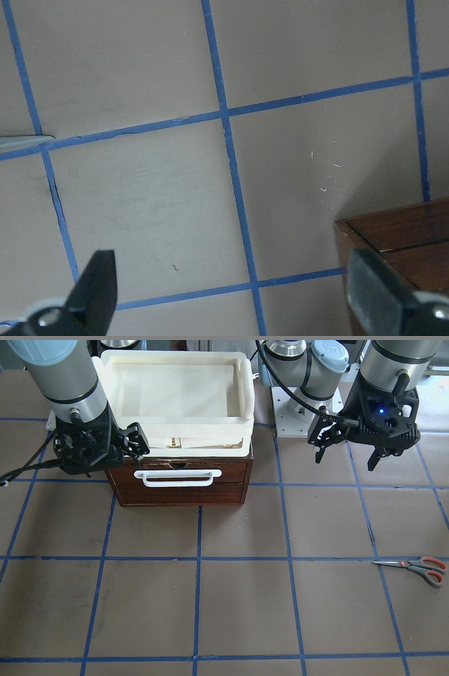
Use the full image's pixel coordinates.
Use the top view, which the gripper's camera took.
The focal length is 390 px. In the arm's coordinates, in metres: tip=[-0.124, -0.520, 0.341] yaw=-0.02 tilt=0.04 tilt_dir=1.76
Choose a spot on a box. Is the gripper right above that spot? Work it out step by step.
Box: pixel (413, 242)
Where the gripper would land: (222, 144)
Error right in the picture ≈ 0.194 m
Error up in the picture ≈ -0.089 m
Picture right, in the arm's axes = (cos(yaw), sin(yaw)) = (cos(-0.02), sin(-0.02)) = (1.000, -0.020)
Picture up, in the arm's axes = (-sin(yaw), cos(yaw)) = (0.020, 1.000)
Move = error right × picture right + error up × picture up = 0.194 × (1.000, -0.020) + (-0.089) × (0.020, 1.000) = (0.192, -0.093) m
Target = tip + move = (-0.124, -0.520) + (0.192, -0.093) = (0.068, -0.613) m
Distance to move = √(0.192² + (-0.093)²) = 0.213 m
Lined up (within 0.02 m)? 0.213 ≥ 0.02, so no
